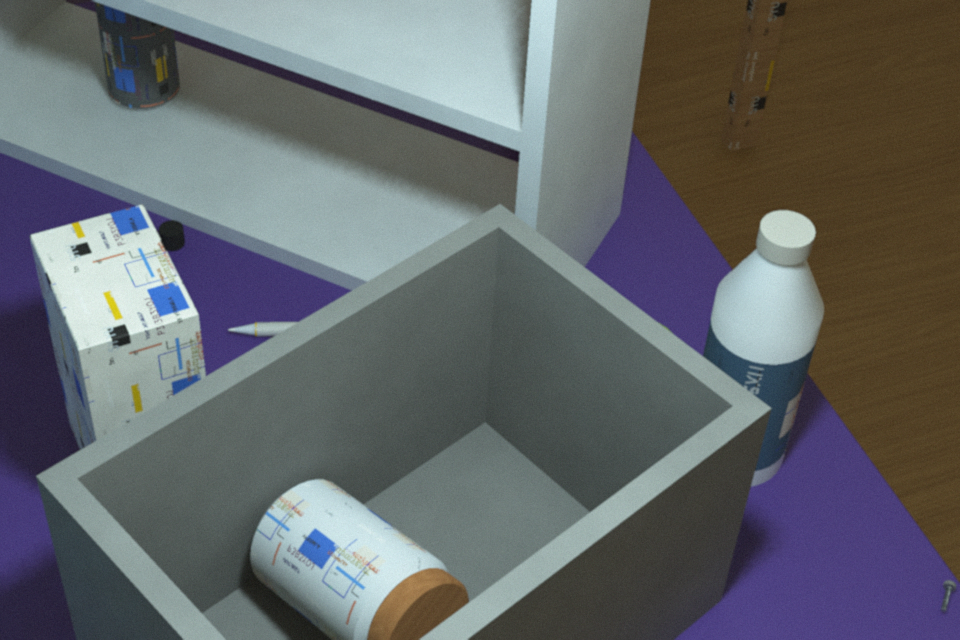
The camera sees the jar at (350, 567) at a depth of 839 millimeters.
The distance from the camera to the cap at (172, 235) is 1103 millimeters.
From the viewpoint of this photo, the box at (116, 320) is 842 millimeters away.
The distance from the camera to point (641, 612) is 847 millimeters.
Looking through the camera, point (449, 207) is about 1136 millimeters away.
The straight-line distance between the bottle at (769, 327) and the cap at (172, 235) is 431 millimeters.
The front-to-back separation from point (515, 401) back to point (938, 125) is 1566 millimeters.
